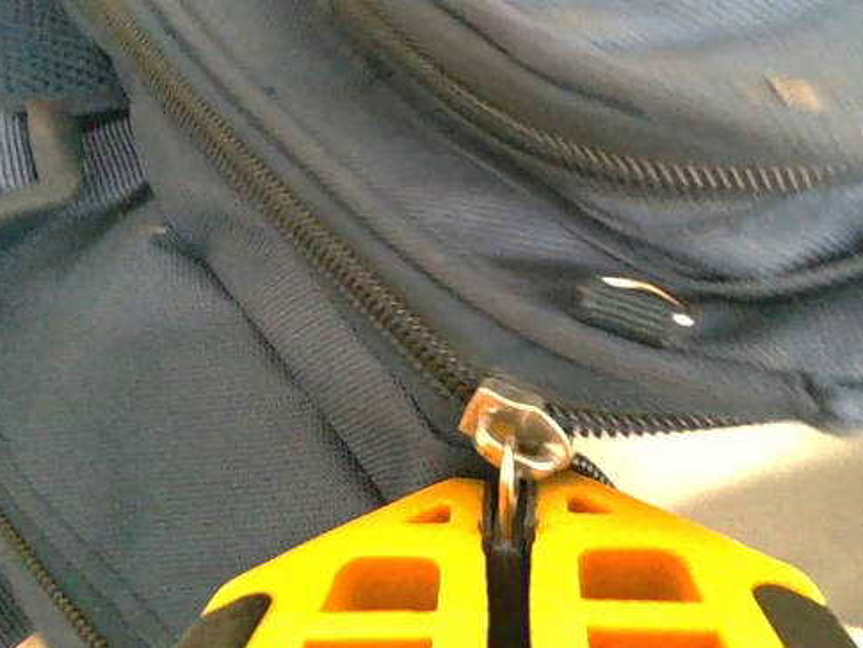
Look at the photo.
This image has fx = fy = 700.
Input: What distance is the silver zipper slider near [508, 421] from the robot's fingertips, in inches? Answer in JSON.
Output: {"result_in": 0.7}
